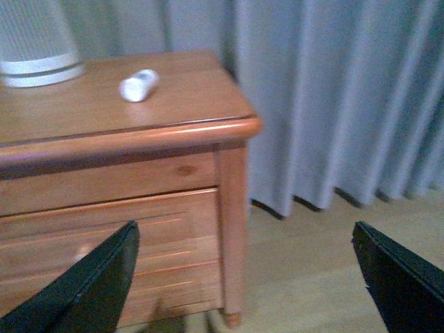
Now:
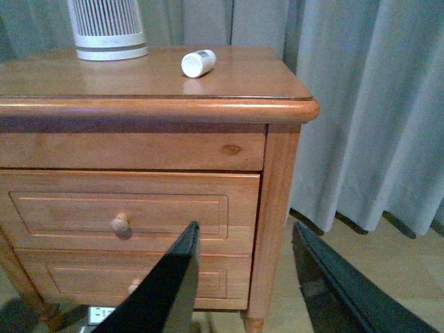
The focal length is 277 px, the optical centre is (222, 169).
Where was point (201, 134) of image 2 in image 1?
[154, 161]
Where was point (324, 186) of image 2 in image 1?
[278, 175]
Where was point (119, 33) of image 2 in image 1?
[48, 55]
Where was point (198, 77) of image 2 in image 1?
[142, 100]
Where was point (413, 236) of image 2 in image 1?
[359, 205]
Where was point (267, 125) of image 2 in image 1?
[216, 144]
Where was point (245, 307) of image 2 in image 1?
[221, 306]
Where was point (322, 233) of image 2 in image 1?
[283, 217]
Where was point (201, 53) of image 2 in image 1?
[141, 75]
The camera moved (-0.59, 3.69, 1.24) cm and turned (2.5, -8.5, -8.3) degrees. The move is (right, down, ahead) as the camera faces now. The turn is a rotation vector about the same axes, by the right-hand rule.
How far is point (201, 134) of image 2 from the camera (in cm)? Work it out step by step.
Same point in image 1: (154, 161)
Lens distortion: small
With the camera's turn undone = (154, 161) rotated by (-2.5, 8.5, 8.3) degrees = (197, 167)
Parallax in y = 167 - 134 = 33 px
Pixels from centre = 167 - 169 = -2 px
Depth = (focal length * move down - pixels from centre * move ahead) / parallax = (277 * 3.69 - (-2) * 1.24) / 33 = (1022.13 - (-2.48)) / 33 = 1024.61 / 33 = 31.0 cm
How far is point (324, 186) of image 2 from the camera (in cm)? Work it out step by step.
Same point in image 1: (278, 175)
Lens distortion: small
With the camera's turn undone = (278, 175) rotated by (-2.5, 8.5, 8.3) degrees = (320, 199)
Parallax in y = 199 - 186 = 13 px
Pixels from centre = 199 - 169 = 30 px
Depth = (focal length * move down - pixels from centre * move ahead) / parallax = (277 * 3.69 - 30 * 1.24) / 13 = (1022.13 - 37.2) / 13 = 984.93 / 13 = 75.8 cm
